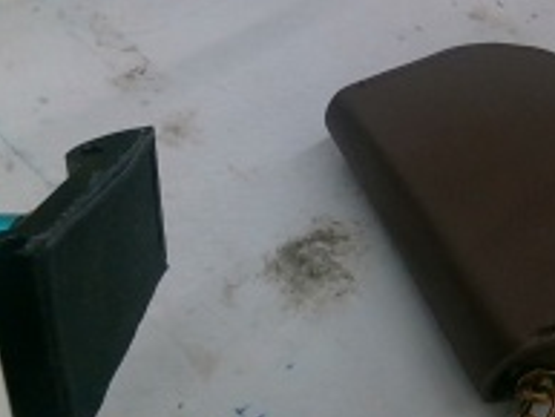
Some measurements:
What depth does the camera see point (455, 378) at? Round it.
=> About 16 centimeters.
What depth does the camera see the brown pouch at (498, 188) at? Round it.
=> About 17 centimeters.
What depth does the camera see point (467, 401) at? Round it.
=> About 16 centimeters.
